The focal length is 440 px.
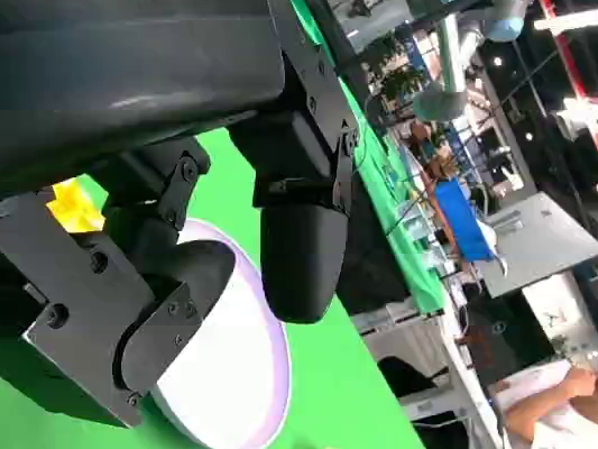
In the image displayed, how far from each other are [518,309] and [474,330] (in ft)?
0.527

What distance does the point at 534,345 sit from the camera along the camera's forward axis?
1.448 m

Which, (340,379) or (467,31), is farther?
(467,31)

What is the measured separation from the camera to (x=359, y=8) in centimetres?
116.0

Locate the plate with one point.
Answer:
(254, 397)

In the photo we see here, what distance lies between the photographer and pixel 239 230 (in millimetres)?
518

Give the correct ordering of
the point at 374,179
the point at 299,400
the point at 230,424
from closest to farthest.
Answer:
the point at 230,424
the point at 299,400
the point at 374,179

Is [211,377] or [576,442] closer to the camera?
[211,377]

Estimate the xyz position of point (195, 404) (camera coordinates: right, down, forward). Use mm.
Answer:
(-75, 132, 322)

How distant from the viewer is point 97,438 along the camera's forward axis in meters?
0.246

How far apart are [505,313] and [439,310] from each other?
413mm

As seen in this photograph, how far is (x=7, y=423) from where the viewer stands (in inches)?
8.24

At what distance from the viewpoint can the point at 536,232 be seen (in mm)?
1524

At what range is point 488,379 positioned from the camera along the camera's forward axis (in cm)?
145.8

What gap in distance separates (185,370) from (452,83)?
1545 mm

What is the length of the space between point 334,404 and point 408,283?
646mm

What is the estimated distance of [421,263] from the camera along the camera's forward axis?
116.6 cm

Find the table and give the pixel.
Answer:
(377, 437)

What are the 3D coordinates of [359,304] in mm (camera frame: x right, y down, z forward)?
(169, 225, 1244)
